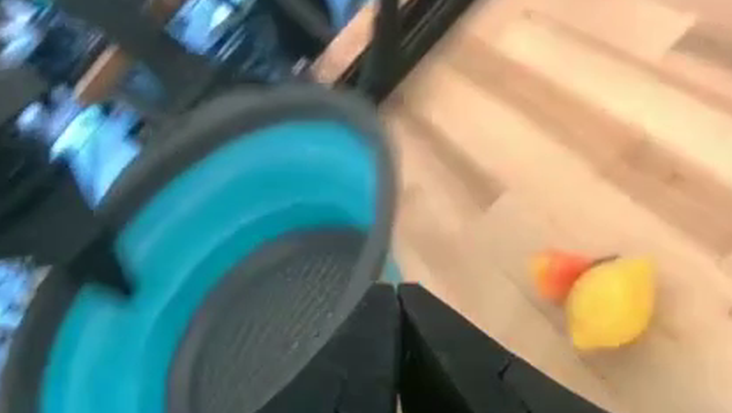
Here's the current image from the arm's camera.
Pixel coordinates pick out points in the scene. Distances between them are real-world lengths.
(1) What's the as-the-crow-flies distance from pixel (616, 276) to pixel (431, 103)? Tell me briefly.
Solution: The distance from pixel (616, 276) to pixel (431, 103) is 289mm.
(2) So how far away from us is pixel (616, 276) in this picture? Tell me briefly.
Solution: Looking through the camera, pixel (616, 276) is about 318mm away.
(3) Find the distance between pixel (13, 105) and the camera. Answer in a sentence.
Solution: From where the picture was taken, pixel (13, 105) is about 217mm away.
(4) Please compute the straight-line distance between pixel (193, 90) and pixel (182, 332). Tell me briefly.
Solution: The distance separating pixel (193, 90) and pixel (182, 332) is roughly 298mm.
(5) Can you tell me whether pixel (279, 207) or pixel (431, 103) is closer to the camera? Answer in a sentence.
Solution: Checking pixel (279, 207) against pixel (431, 103), the one with less depth is pixel (279, 207).
